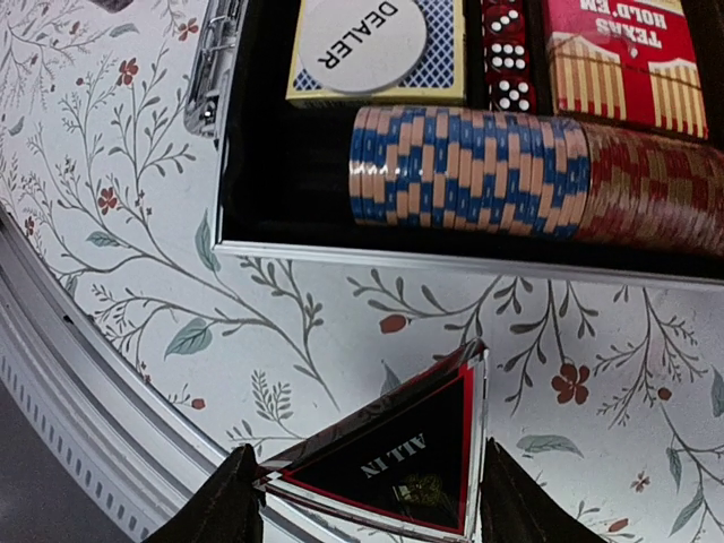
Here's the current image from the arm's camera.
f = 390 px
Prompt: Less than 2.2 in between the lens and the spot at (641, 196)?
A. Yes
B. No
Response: B

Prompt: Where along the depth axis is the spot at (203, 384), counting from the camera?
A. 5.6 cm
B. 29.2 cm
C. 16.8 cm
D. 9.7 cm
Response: C

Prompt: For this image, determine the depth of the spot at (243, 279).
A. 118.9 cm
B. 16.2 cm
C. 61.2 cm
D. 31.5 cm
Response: B

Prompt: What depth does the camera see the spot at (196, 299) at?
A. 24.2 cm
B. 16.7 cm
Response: B

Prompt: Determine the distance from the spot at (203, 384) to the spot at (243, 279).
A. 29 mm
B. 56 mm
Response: B

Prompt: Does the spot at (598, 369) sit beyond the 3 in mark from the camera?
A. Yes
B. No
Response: A

